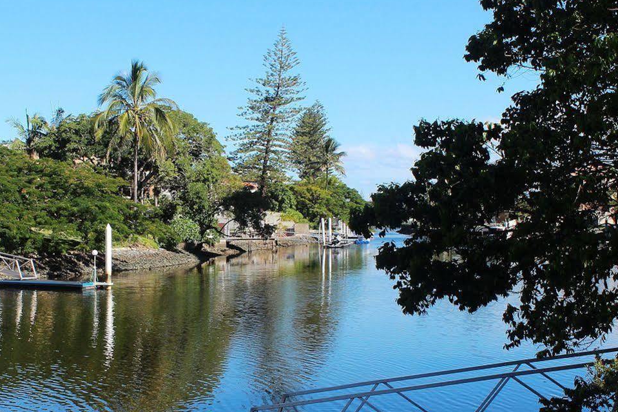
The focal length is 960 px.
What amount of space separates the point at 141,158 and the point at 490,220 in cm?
4634

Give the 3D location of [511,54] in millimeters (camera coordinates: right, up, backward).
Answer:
(2454, 1852, -12215)

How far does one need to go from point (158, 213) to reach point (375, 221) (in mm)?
40361

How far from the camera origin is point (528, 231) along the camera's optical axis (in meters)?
10.8

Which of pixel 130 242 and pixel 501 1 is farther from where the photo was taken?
pixel 130 242

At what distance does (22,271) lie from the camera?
135ft

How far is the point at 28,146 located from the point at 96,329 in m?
34.5

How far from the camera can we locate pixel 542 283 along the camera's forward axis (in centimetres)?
1142

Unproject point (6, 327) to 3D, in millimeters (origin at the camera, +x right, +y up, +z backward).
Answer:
(-8370, -3375, -25767)

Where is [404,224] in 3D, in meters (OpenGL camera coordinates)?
(1.21, -0.24, -12.64)

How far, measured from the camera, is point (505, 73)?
12.3 metres

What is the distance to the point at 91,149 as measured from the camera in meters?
54.7

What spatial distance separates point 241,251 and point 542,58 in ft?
190

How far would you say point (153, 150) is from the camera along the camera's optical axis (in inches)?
2061

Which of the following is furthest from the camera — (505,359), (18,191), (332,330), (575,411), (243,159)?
(243,159)

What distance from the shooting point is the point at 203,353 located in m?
22.7

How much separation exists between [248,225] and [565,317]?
206 ft

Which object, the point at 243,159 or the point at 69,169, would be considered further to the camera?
the point at 243,159

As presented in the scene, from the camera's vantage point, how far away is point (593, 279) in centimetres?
1079

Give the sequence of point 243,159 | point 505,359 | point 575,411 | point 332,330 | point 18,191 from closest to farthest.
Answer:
point 575,411
point 505,359
point 332,330
point 18,191
point 243,159

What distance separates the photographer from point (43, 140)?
55349 mm

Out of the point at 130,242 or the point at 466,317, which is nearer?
the point at 466,317

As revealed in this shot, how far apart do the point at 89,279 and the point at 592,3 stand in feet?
109
